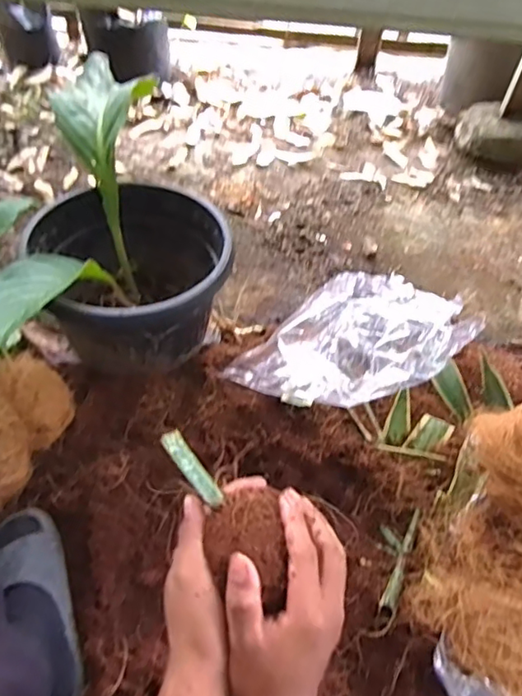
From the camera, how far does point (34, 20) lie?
5.368 ft

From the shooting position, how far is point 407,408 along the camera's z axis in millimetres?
946

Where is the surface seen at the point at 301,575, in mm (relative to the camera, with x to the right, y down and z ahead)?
(28, 156, 395)

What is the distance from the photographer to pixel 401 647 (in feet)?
2.372

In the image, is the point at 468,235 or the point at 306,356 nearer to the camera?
the point at 306,356

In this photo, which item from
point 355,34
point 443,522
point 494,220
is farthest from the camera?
point 355,34

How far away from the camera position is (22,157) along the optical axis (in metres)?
1.424

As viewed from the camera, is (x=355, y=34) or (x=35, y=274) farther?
(x=355, y=34)

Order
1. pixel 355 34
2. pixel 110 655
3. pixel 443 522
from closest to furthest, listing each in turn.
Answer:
pixel 110 655 → pixel 443 522 → pixel 355 34

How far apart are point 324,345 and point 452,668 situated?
52.5 centimetres

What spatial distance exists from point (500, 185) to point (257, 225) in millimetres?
666

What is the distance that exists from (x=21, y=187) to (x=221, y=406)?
2.582 ft

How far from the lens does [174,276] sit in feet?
3.521

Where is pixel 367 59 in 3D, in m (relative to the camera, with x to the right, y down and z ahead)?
(0.335, -0.906, 1.797)

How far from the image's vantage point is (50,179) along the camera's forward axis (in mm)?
1394

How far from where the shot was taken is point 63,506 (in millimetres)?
830

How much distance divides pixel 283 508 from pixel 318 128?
141.4cm

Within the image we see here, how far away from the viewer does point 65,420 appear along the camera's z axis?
36.48 inches

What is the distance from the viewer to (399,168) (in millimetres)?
1529

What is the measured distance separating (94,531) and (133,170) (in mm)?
960

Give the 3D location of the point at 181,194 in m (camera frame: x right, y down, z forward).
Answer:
(-0.140, -0.271, 1.010)

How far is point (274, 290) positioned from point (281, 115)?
0.702 m

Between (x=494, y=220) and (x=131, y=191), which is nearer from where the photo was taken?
(x=131, y=191)
